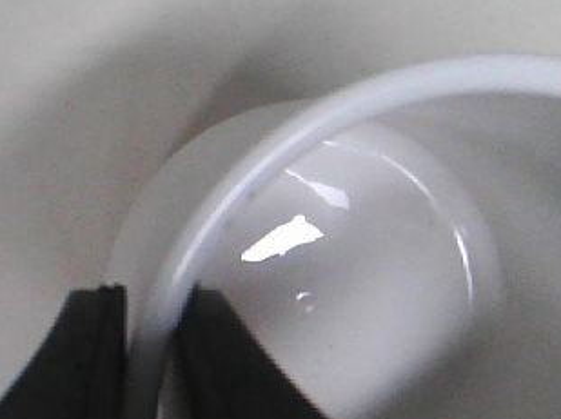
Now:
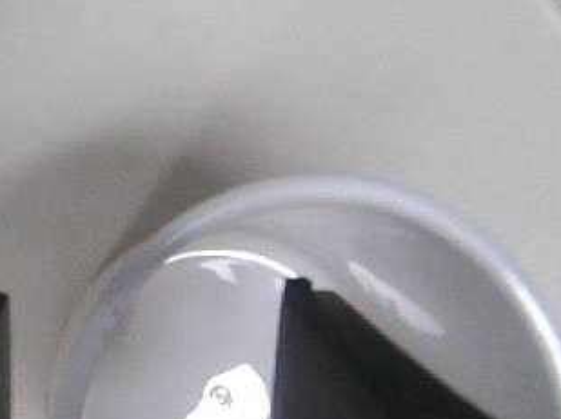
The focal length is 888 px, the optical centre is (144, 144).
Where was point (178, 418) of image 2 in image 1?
hidden
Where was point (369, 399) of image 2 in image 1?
on the gripper
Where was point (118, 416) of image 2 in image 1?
hidden
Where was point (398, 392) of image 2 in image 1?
on the gripper
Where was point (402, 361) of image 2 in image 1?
on the gripper
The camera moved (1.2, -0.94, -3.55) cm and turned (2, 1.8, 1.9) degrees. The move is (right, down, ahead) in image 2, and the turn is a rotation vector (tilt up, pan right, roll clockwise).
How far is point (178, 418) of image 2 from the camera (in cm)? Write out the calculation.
Same point in image 1: hidden, so can't triangulate
Depth by eye ≈ 23.1 cm
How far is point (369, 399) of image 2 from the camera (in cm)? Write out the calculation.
Same point in image 1: it moves with the camera, so can't triangulate
Depth by eye ≈ 9.0 cm
